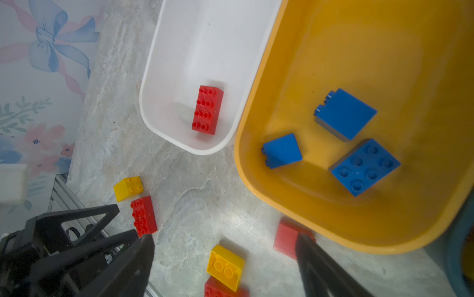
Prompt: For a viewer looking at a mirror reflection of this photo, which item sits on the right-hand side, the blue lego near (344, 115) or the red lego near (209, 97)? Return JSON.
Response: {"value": "the red lego"}

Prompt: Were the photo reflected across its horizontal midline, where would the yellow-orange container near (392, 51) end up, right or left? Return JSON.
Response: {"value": "right"}

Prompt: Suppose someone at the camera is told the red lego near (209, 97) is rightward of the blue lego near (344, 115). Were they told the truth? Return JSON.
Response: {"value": "no"}

